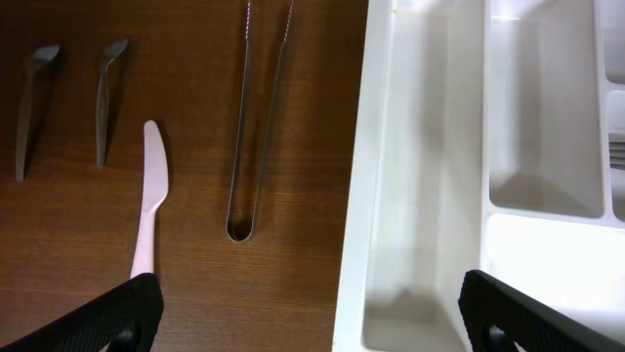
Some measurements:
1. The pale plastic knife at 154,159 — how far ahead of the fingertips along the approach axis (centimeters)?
18.6 cm
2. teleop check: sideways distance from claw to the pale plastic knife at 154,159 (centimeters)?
left by 13.9 cm
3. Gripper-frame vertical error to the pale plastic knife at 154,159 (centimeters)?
down by 3.7 cm
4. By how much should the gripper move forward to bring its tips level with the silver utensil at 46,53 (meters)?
0.253 m
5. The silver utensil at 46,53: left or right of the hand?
left
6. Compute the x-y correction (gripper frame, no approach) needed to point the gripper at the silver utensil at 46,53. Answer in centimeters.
left by 25.7 cm, up by 4.6 cm
